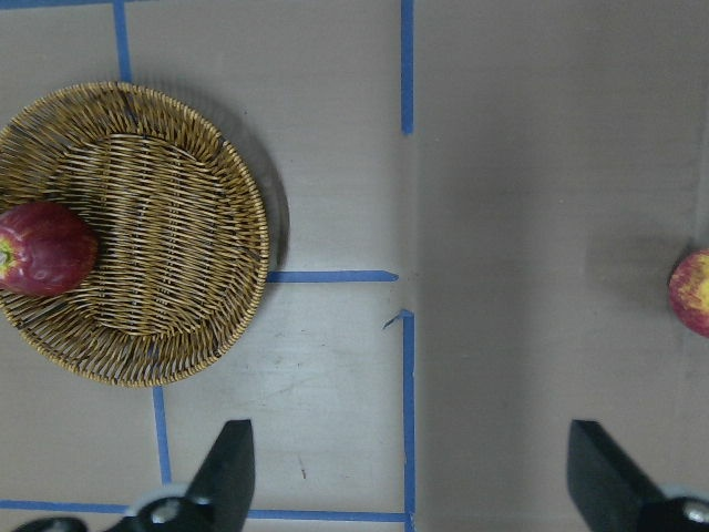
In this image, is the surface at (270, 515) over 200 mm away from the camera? yes
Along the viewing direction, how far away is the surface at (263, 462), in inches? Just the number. 19.3
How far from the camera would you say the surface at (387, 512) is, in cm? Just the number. 49.0
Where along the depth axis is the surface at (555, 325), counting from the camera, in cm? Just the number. 44.5
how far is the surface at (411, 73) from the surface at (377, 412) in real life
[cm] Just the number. 29.7
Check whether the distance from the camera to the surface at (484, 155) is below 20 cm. no
